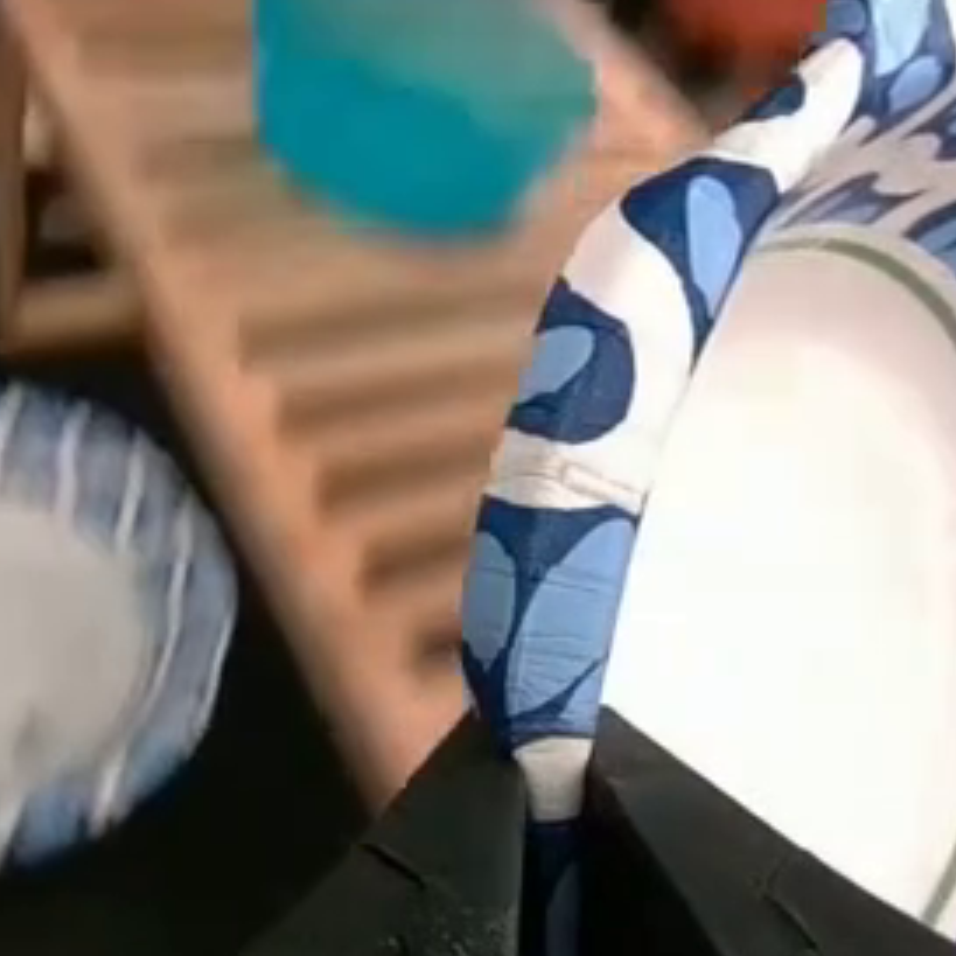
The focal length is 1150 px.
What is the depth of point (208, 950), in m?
0.404
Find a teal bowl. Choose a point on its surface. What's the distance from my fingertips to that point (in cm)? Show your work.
Where the fingertips would meet: at (564, 771), depth: about 10.9 cm
Teal bowl: at (418, 71), depth: about 35.6 cm
Forward = object depth - fingertip depth = 35.6 - 10.9 = 24.7 cm
Right of the fingertips: about -2.1 cm
Down from the fingertips: about -17.6 cm
Straight-line distance = sqrt(forward^2 + right^2 + down^2) = sqrt(24.7^2 + (-2.1)^2 + (-17.6)^2) = 30.4 cm
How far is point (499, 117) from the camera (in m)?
0.356
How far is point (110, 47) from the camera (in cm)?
41.3
